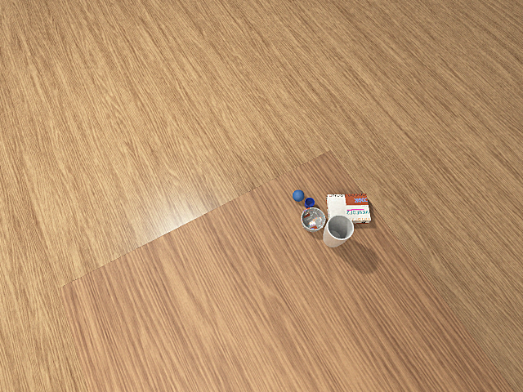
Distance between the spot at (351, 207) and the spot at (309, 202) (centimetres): 14.7
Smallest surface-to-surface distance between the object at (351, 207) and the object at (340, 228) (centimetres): 1.5
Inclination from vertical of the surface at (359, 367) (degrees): 90
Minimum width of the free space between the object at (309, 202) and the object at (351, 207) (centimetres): 4.7
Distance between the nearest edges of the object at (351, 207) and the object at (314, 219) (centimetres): 1.9
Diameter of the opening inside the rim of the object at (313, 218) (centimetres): 7.5
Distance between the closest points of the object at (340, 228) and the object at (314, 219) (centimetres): 1.1
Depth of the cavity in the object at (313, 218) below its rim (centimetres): 3.6
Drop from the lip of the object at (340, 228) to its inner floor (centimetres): 12.2
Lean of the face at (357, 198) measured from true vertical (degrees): 90
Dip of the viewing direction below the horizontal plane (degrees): 66
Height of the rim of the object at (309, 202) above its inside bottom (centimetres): 2.3
